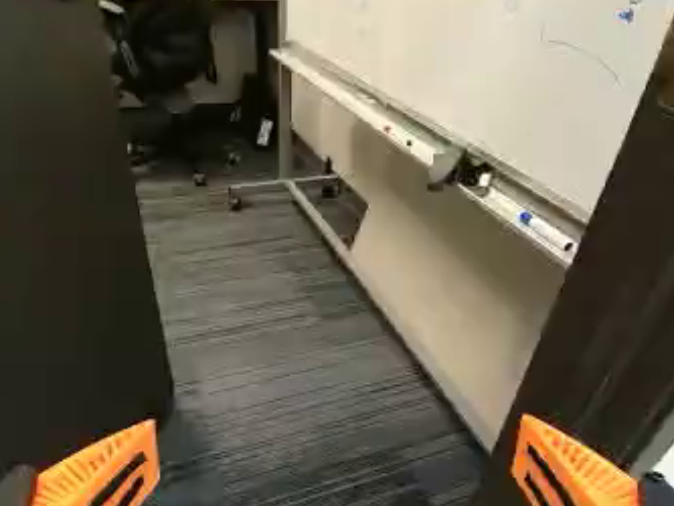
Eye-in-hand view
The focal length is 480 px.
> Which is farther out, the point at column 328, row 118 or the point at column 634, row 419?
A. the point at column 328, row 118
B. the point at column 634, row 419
A. the point at column 328, row 118
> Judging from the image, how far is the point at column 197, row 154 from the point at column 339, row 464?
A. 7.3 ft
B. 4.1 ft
A. 7.3 ft
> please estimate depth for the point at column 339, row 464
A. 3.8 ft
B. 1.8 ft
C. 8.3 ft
A. 3.8 ft
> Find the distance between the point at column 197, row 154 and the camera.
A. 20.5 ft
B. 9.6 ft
B. 9.6 ft
